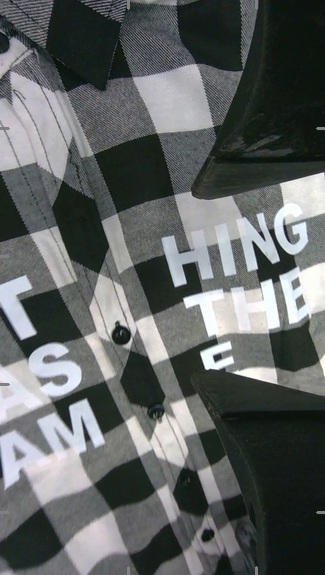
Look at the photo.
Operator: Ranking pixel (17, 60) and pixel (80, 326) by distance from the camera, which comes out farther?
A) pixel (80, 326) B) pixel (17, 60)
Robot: A)
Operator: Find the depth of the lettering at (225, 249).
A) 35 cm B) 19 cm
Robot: B)
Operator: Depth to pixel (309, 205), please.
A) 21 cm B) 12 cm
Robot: A)
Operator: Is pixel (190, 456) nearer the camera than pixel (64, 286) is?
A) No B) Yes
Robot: A)
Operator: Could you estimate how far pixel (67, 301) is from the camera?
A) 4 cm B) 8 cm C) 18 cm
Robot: C)
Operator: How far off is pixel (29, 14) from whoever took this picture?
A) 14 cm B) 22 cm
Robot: A)
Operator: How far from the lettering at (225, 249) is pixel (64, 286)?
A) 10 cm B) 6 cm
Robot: A)
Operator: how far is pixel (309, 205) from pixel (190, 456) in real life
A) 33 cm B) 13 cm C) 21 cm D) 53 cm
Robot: C)
